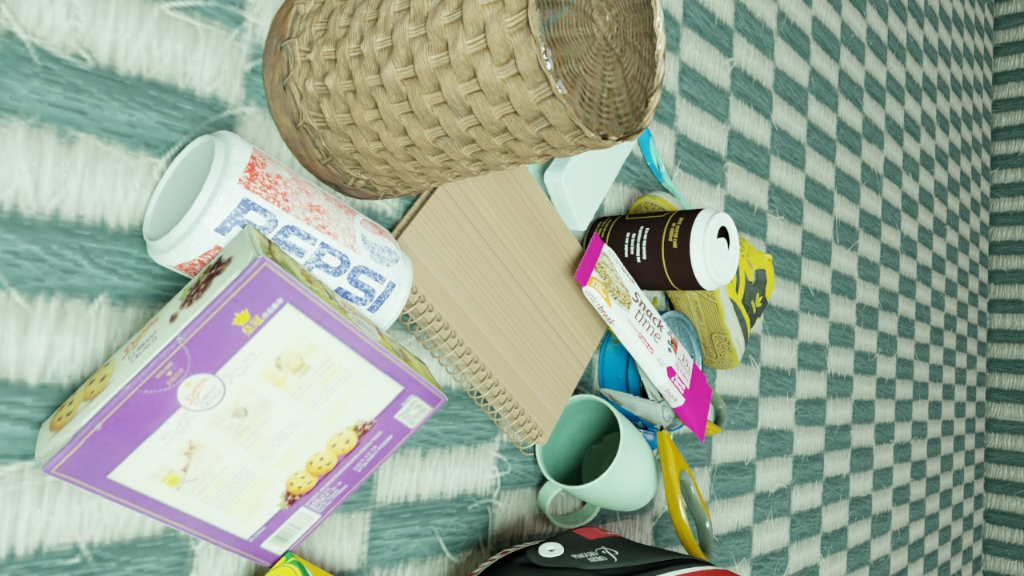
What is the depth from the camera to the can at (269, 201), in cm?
42.0
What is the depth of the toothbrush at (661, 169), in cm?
78.2
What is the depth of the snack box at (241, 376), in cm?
38.9
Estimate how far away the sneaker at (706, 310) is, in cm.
78.0
